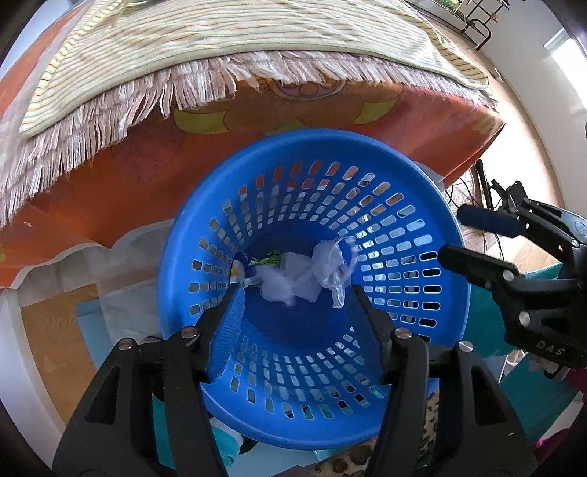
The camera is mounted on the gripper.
the blue basket at column 451, row 293 camera depth: 174 millimeters
the crumpled plastic trash at column 312, row 271 camera range: 355 millimeters
range to the spot at column 196, row 281: 169 millimeters
the spot at column 221, row 57 camera distance: 98 millimeters
foreground pick, the spot at column 345, row 150 vs the spot at column 236, row 417: the spot at column 236, row 417
distance between the spot at column 348, row 87 and the crumpled plastic trash at column 312, row 271: 281 millimeters
